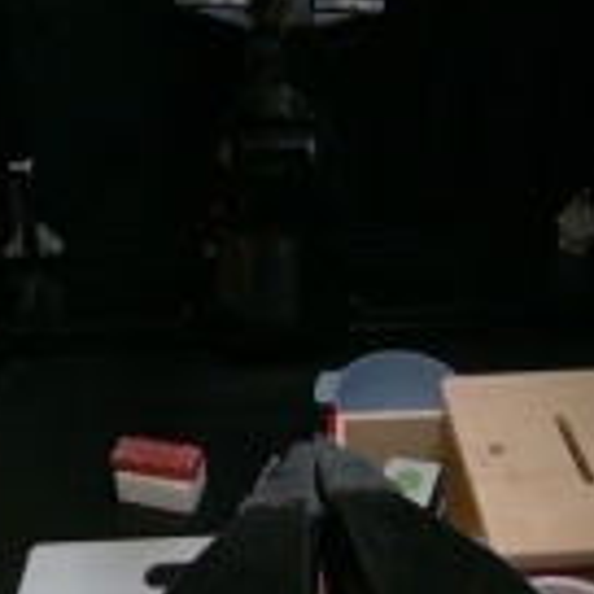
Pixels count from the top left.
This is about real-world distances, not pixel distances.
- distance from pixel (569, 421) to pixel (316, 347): 34.0 centimeters
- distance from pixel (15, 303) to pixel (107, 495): 36.8 centimeters
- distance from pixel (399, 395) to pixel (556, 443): 22.5 centimeters
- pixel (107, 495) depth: 59.8 centimeters
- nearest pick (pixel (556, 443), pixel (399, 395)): pixel (556, 443)
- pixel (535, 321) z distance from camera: 82.2 centimeters
